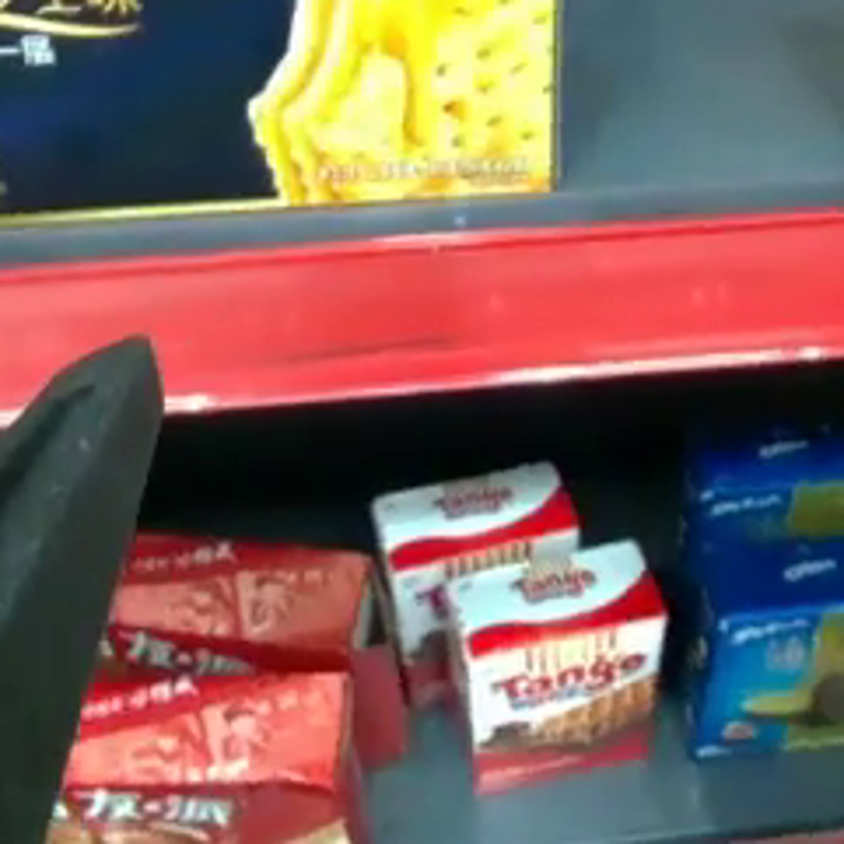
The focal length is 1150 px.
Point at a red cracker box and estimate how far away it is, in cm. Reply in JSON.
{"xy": [555, 621], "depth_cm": 56.2}
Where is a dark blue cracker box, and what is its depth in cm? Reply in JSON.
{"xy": [803, 611], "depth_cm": 56.8}
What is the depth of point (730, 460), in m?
0.62
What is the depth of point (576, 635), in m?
0.56
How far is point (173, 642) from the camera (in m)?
0.58
